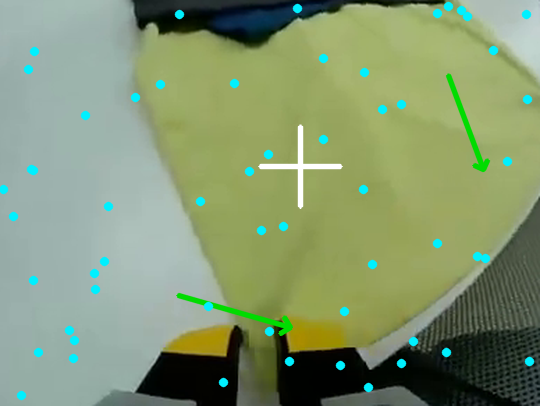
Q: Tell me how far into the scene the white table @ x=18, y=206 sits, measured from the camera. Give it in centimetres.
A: 13.7 cm.
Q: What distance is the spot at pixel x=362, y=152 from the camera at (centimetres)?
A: 15.5 cm.
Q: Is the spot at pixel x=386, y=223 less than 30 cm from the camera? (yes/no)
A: Yes.
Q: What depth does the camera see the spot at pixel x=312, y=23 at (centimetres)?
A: 19.2 cm.
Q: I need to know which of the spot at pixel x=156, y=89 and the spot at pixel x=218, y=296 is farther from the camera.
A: The spot at pixel x=156, y=89.
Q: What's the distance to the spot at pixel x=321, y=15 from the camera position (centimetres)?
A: 19.7 cm.
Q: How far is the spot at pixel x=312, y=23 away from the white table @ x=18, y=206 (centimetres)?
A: 24.4 cm.
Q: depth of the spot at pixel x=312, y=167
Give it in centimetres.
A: 15.1 cm.
